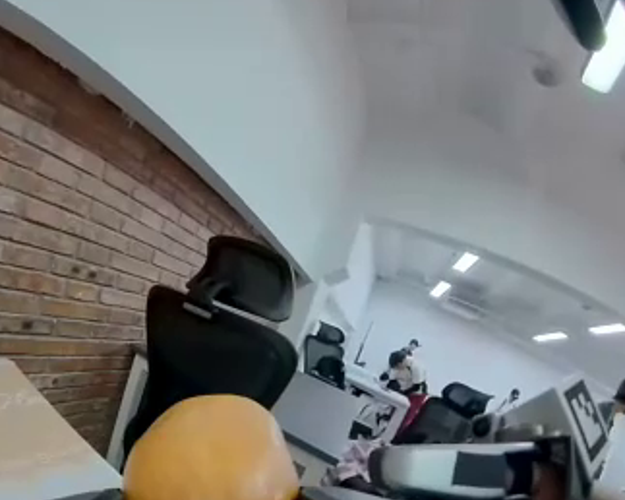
The distance from the camera to point 120,369 is 0.9 m.
Looking through the camera, point 366,314 is about 6.2 m away.
Along the camera's viewing axis, point 223,200 is 1.3 m out.
Out of point 289,157 and point 461,460, the one further from the camera is point 289,157.
